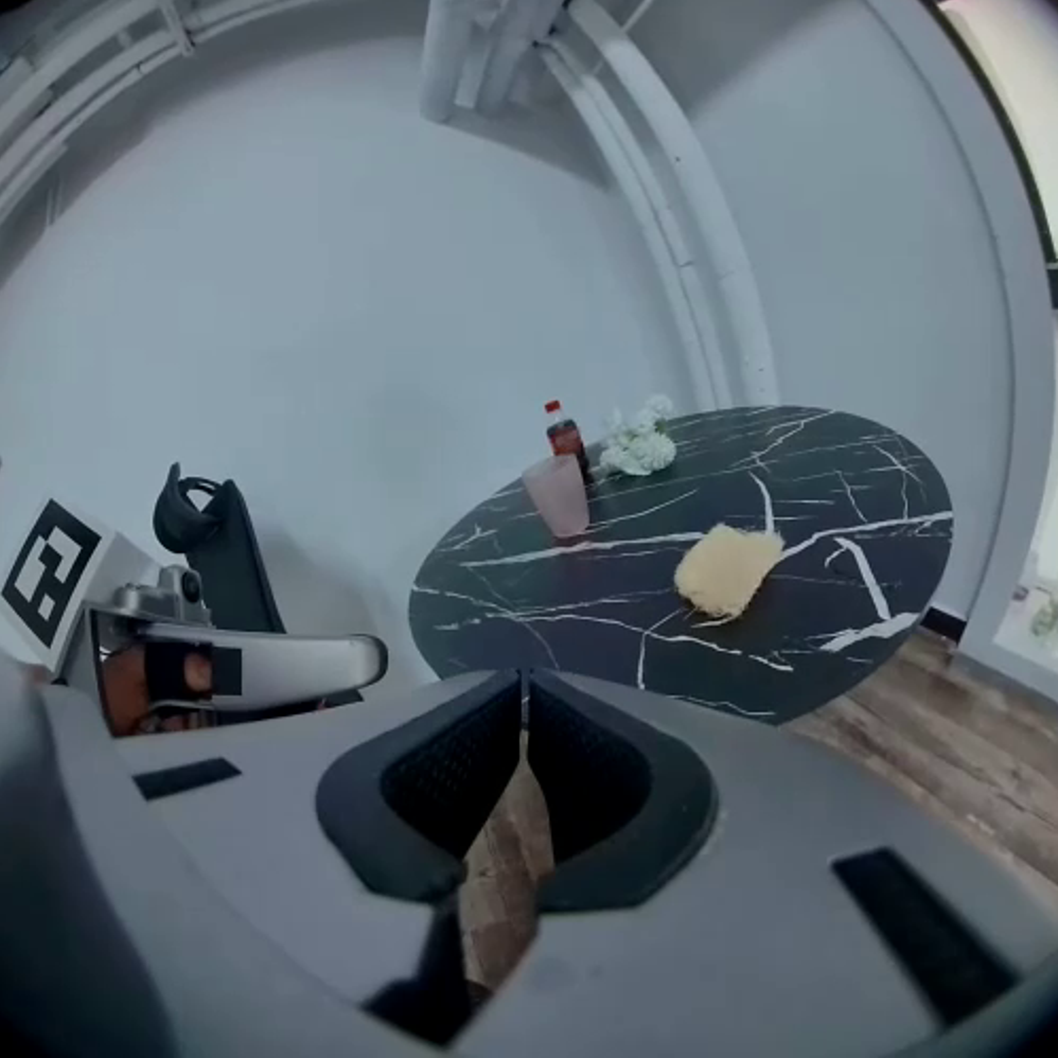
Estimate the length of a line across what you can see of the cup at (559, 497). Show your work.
Real size ~ 6.9 cm
Edges: (537, 509), (584, 485)
Size in the image = sqrt((584 - 537)**2 + (509 - 485)**2) = 53 px
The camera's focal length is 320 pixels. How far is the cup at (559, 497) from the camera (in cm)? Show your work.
Distance = focal length * real size / size in the image = 320 * 6.9 / 53 = 41.7 cm
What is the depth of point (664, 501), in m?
0.412
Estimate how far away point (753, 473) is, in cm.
37.3
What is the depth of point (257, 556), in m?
0.518
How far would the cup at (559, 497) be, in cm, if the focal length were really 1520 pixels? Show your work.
Distance = focal length * real size / size in the image = 1520 * 6.9 / 53 = 197.9 cm
